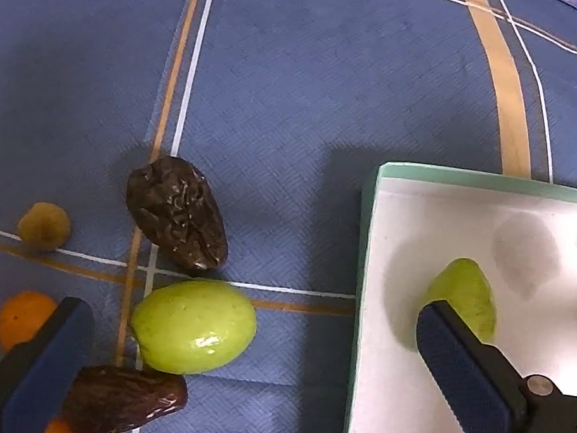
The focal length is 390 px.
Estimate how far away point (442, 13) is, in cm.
24.5
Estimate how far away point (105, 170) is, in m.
0.194
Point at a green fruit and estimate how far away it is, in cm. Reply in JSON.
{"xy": [190, 327], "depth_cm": 14.1}
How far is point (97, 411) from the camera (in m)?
0.130
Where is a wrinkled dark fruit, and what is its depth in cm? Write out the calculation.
Pixel: (169, 199)
Edge pixels: (151, 163), (205, 270)
Size in the image = √((205 - 151)² + (270 - 163)²) = 120 px
True size ≈ 5.2 cm
Depth = focal length × true size / size in the image = 390 × 5.2 / 120 = 16.9 cm
